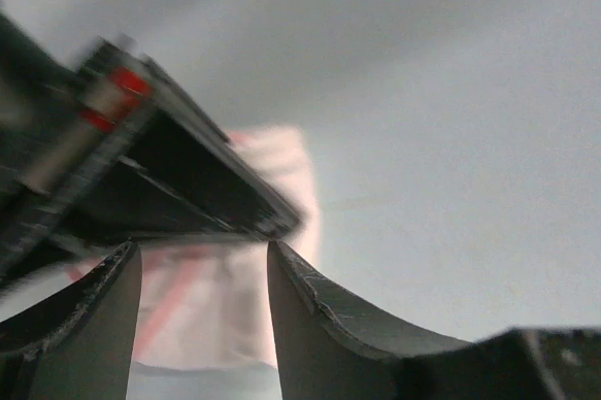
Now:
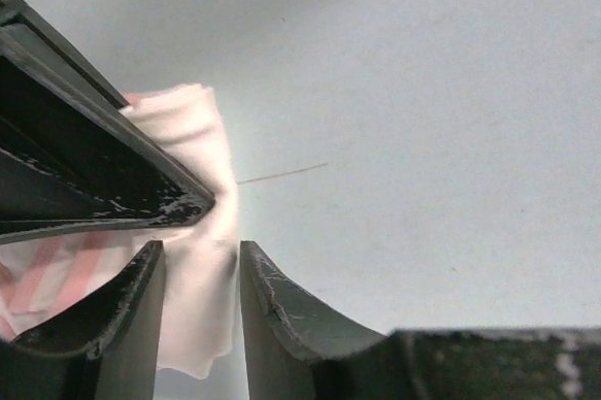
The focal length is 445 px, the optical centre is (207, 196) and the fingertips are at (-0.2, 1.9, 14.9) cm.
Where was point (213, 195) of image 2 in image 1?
[300, 217]
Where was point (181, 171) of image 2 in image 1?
[277, 197]
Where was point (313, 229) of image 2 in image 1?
[385, 250]
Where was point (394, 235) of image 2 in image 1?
[457, 258]
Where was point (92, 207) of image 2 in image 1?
[202, 223]
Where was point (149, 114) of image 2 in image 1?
[251, 150]
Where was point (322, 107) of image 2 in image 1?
[396, 148]
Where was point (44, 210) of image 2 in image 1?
[165, 225]
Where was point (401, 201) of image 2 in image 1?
[464, 230]
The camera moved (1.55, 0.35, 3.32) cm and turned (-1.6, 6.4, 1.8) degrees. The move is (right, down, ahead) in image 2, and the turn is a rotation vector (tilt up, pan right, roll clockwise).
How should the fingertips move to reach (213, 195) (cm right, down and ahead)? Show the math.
In image 1: (300, 217)
Lens distortion: small
With the camera's turn undone = (300, 217) rotated by (1.6, -6.4, -1.8) degrees = (249, 202)
Parallax in x = 249 - 213 = 36 px
Pixels from centre = 249 - 207 = 42 px
Depth = (focal length * move right - pixels from centre * move ahead) / parallax = (445 * 1.55 - 42 * 3.32) / 36 = (689.75 - 139.44) / 36 = 550.31 / 36 = 15.3 cm
Right of the camera = (x - centre x) * depth / focal length = (213 - 207) * 15.3 / 445 = 0.2 cm
Down from the camera = (y - centre y) * depth / focal length = (195 - 196) * 15.3 / 445 = 0.0 cm
From the fingertips = (right, down, depth) - fingertips = (0.2, 0.0, 15.3) - (-0.2, 1.9, 14.9) = (0.4, -1.9, 0.4) cm
If I closed now, would that point be between the fingertips? no
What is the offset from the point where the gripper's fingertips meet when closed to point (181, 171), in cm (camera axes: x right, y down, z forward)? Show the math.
In image 1: (277, 197)
Lens distortion: small
With the camera's turn undone = (277, 197) rotated by (1.6, -6.4, -1.8) degrees = (227, 183)
Parallax in x = 227 - 181 = 46 px
Pixels from centre = 227 - 207 = 20 px
Depth = (focal length * move right - pixels from centre * move ahead) / parallax = (445 * 1.55 - 20 * 3.32) / 46 = (689.75 - 66.4) / 46 = 623.35 / 46 = 13.6 cm
Right of the camera = (x - centre x) * depth / focal length = (181 - 207) * 13.6 / 445 = -0.8 cm
Down from the camera = (y - centre y) * depth / focal length = (171 - 196) * 13.6 / 445 = -0.8 cm
From the fingertips = (right, down, depth) - fingertips = (-0.8, -0.8, 13.6) - (-0.2, 1.9, 14.9) = (-0.6, -2.7, -1.3) cm
If I closed now, would that point be between the fingertips? no
